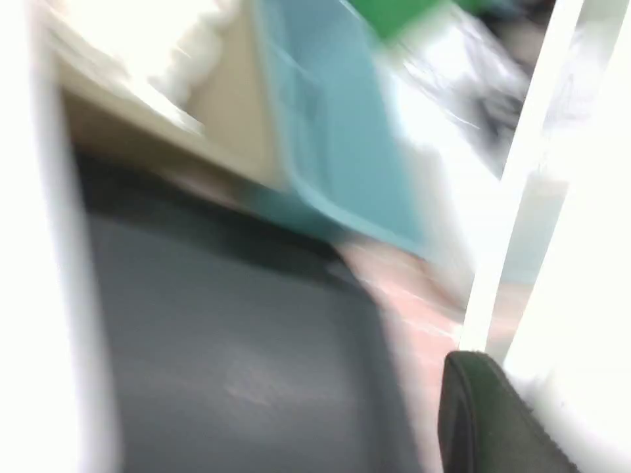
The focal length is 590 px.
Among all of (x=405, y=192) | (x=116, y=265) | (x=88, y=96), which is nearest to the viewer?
(x=88, y=96)

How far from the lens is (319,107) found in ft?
2.358

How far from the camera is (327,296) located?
22.43 inches

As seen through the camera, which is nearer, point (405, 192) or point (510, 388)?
point (510, 388)

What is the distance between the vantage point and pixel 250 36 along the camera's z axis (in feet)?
1.644

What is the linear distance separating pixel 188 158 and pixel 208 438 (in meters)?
0.192

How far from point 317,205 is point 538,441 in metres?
0.386

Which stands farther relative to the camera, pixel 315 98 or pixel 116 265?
pixel 315 98

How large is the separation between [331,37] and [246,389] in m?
0.428

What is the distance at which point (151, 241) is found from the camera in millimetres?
423

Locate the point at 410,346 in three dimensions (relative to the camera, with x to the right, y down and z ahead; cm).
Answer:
(10.4, 12.1, 65.6)

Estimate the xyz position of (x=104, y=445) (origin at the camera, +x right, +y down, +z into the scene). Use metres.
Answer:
(-0.125, 0.124, 0.345)

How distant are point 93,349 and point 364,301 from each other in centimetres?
31.8

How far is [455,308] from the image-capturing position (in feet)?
2.626

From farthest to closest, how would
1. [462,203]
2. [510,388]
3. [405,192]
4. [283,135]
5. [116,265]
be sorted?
1. [462,203]
2. [405,192]
3. [283,135]
4. [116,265]
5. [510,388]

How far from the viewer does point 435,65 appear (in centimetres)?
96.1

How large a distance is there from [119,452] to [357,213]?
0.406m

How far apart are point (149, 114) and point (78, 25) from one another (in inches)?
4.30

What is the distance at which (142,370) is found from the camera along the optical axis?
0.385m

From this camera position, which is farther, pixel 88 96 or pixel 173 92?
pixel 173 92

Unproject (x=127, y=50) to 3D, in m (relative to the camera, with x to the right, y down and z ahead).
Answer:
(-0.135, -0.134, 0.424)

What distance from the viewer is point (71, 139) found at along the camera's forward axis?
36.8cm

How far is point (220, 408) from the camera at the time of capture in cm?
42.3
